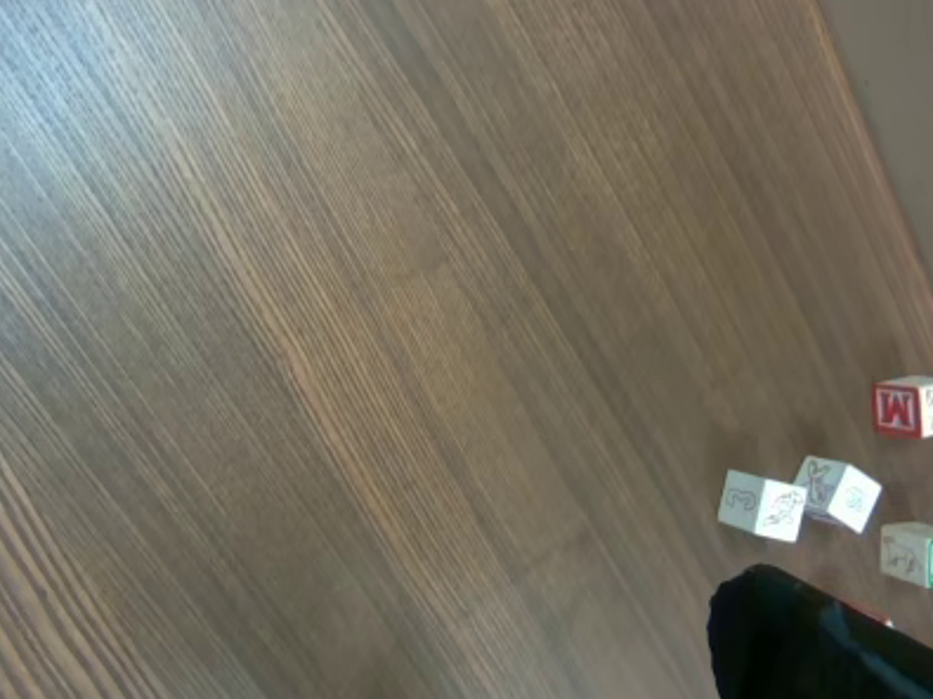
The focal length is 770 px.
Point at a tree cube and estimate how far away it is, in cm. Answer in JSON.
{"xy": [764, 504], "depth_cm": 40.9}
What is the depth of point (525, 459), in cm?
39.9
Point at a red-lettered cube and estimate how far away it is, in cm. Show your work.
Location: (915, 402)
Endpoints: (917, 376), (917, 438)
Apparent span = 438 - 376 = 62 px
Actual span ~ 3.6 cm
Distance from the camera = focal length * actual span / apparent span = 770 * 3.6 / 62 = 44.7 cm
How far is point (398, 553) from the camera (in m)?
0.38
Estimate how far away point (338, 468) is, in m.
0.37
